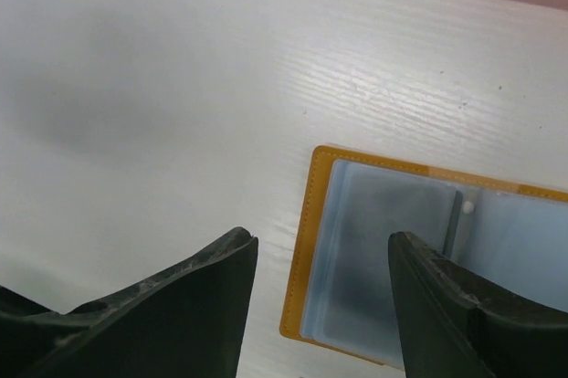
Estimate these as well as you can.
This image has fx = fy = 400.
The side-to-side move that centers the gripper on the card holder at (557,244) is 109 mm right.
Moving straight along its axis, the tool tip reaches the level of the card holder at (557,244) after 16 mm.
